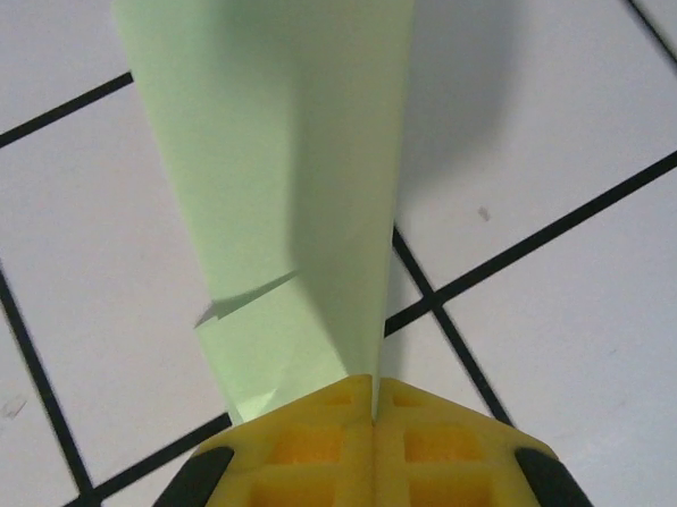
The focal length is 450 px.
Along the viewing direction, how far away is the paper at pixel (x=268, y=65)? Give it in millimetres. No need to be exact.
132 millimeters
gripper axis vs the paper at pixel (x=268, y=65): inside 33 millimeters? Yes or no?
no
